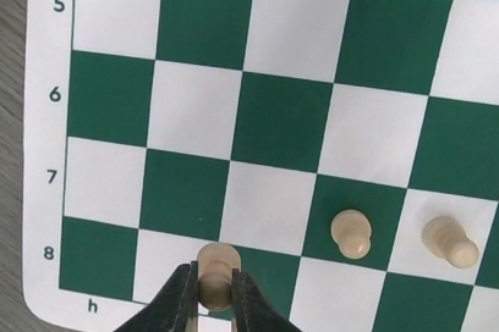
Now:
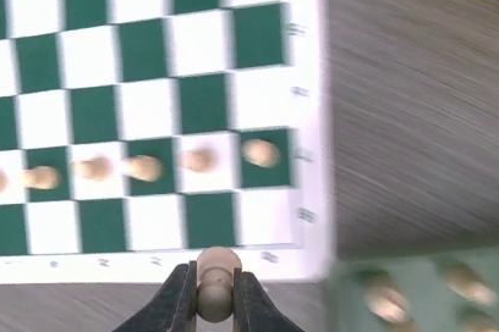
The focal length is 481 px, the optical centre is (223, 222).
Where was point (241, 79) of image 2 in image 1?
out of view
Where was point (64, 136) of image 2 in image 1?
[397, 170]
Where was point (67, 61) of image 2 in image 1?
[443, 48]
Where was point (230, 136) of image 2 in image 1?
out of view
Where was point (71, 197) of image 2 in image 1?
[379, 265]
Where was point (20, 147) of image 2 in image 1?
[312, 169]
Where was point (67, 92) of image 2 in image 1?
[427, 100]
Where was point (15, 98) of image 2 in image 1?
[325, 87]
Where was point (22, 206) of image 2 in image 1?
[289, 260]
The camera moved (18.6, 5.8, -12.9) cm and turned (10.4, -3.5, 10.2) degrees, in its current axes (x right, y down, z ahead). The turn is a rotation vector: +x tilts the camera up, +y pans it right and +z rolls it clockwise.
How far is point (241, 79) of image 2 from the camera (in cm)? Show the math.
Same point in image 1: out of view, so can't triangulate
Depth ≈ 29.4 cm
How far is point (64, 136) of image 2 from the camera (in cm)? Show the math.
Same point in image 1: (397, 170)
Lens distortion: small
Without the rotation = (397, 170) rotated by (-10.4, 3.5, -10.2) degrees = (425, 224)
Shift in x = 425 - 64 = 361 px
Pixels from centre = 425 - 223 = 202 px
Depth = (focal length * move right - pixels from centre * move ahead) / shift = (481 * 18.6 - 202 * (-12.9)) / 361 = (8946.6 - (-2605.8)) / 361 = 11552.4 / 361 = 32.0 cm
